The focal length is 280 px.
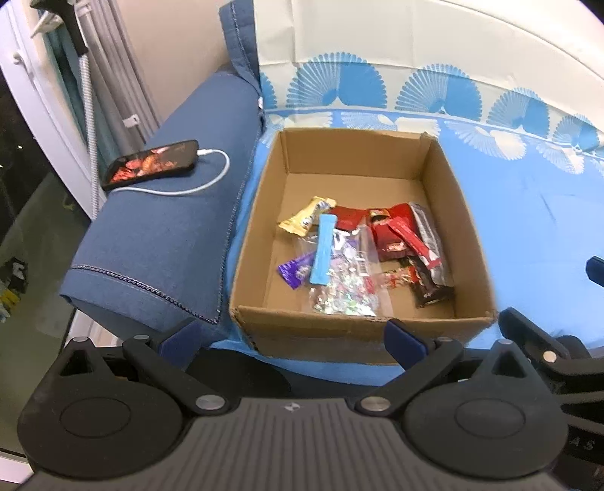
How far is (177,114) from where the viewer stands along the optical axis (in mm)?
499

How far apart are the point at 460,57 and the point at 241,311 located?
79.6 cm

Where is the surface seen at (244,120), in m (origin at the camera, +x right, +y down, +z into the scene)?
(-0.107, -0.279, 0.543)

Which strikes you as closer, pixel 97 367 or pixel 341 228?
pixel 97 367

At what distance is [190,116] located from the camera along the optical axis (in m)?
0.483

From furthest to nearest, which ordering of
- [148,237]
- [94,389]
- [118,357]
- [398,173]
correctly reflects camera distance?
[398,173]
[148,237]
[118,357]
[94,389]

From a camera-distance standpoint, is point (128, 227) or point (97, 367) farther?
point (128, 227)

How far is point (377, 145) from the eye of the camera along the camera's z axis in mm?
452

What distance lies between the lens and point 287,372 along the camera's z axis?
0.335 metres

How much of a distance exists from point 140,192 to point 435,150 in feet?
1.538

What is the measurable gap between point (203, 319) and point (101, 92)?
73.5 cm

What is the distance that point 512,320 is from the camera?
11.2cm

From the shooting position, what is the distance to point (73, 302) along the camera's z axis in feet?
0.888

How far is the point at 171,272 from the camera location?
305mm

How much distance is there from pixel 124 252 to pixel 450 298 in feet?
1.387

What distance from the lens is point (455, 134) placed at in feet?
2.016

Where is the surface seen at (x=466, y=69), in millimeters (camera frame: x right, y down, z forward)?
(461, -495, 533)
